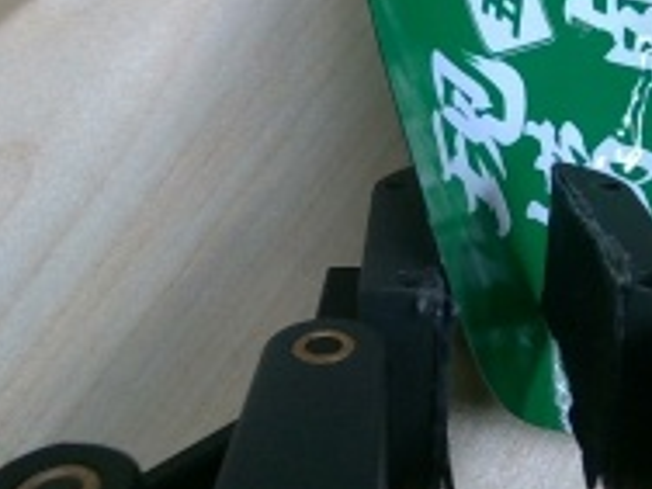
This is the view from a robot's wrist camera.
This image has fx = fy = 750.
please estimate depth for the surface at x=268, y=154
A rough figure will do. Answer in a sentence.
The distance between the lens and the surface at x=268, y=154 is 12 cm.

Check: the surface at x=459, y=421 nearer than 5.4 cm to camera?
no

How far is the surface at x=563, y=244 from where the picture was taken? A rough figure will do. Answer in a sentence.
The distance from the camera to the surface at x=563, y=244 is 9 cm.

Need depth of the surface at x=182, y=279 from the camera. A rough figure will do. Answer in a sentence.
In this image, the depth of the surface at x=182, y=279 is roughly 11 cm.

